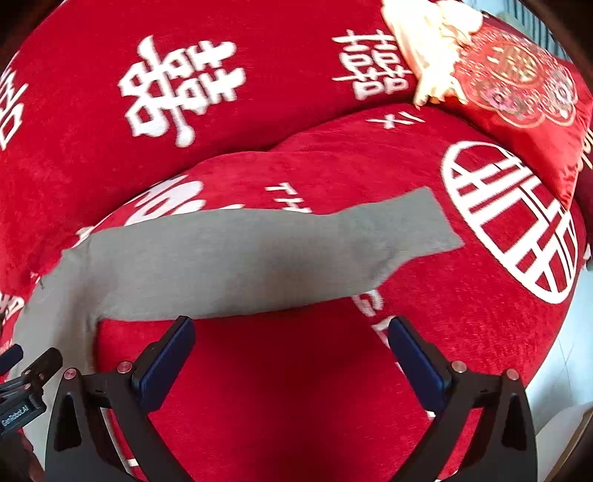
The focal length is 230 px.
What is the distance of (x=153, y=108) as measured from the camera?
0.237m

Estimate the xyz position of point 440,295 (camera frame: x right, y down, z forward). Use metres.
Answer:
(0.124, 0.035, 0.157)

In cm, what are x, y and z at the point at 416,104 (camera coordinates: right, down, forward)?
(25.6, -30.2, 33.9)

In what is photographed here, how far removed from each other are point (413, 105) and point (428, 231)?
1.150 ft

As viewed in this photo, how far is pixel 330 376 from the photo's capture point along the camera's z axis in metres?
0.140

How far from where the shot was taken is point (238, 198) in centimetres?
26.6

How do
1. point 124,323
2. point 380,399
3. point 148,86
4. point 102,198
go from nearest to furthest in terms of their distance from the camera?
point 380,399
point 124,323
point 148,86
point 102,198

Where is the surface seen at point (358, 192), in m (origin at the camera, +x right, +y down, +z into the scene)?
(0.075, -0.066, 0.238)

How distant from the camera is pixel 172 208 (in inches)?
10.75

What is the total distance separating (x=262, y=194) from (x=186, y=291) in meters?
0.150

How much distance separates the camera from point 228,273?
0.194m

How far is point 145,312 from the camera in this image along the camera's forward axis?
175 millimetres

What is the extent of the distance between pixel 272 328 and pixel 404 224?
15.0cm

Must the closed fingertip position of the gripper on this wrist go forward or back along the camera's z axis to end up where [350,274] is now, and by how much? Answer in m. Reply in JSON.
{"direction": "forward", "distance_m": 0.054}

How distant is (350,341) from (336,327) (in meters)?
0.015

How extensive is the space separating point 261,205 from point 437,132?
1.030 ft

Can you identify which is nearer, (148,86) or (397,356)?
(397,356)

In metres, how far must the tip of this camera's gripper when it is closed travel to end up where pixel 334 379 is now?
0.058

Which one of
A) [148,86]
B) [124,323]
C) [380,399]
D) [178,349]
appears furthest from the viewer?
[148,86]

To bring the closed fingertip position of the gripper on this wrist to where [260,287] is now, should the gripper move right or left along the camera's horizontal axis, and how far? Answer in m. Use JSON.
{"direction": "left", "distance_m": 0.026}

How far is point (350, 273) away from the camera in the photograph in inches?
7.25

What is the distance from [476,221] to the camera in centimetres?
17.6

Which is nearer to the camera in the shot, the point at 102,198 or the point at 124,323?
the point at 124,323

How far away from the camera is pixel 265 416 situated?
0.126m

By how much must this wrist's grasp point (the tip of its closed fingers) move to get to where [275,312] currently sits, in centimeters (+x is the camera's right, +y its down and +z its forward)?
(-1.3, 0.9, 4.1)

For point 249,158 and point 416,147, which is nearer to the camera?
point 416,147

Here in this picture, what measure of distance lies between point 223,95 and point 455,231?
349 millimetres
